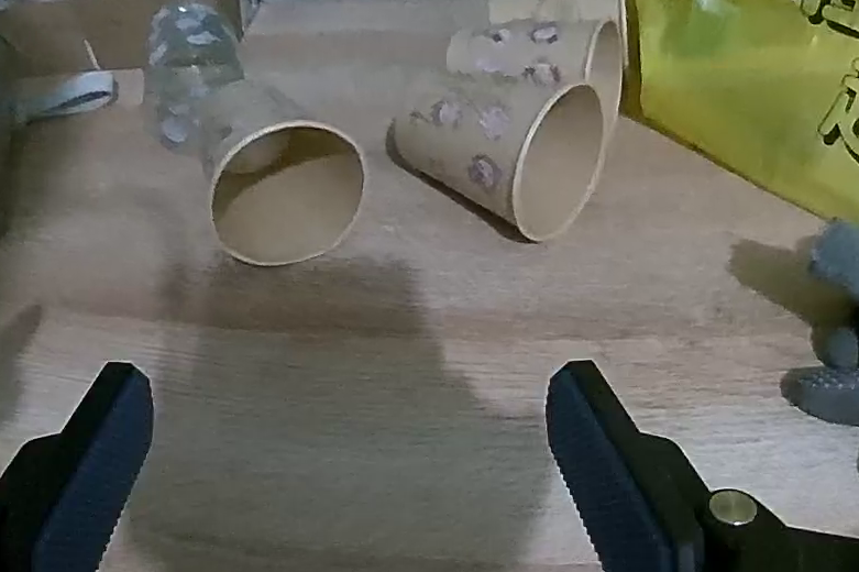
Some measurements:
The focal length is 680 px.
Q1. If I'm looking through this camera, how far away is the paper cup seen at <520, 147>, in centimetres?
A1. Approximately 26 centimetres.

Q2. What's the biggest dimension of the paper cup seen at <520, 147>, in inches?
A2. around 4 inches

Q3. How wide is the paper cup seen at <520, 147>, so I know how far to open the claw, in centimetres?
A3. That'd be about 6 centimetres.

